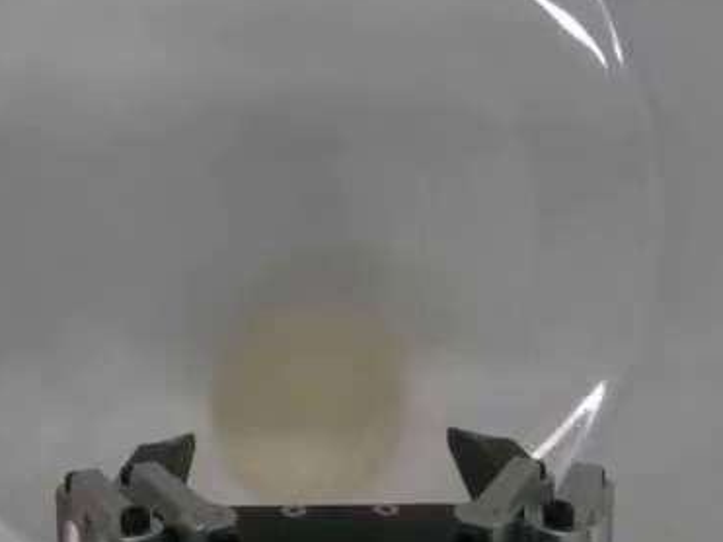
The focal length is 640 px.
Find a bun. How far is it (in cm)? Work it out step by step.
Position in the image: (312, 394)
Endpoints: (209, 403), (402, 403)
Span in pixels = 402 − 209 = 193 px
True span ≈ 8.4 cm
Distance = focal length × true span ÷ span in pixels = 640 × 8.4 ÷ 193 = 27.9 cm
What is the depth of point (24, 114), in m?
0.233
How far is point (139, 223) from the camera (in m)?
0.250
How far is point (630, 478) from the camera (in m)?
0.314
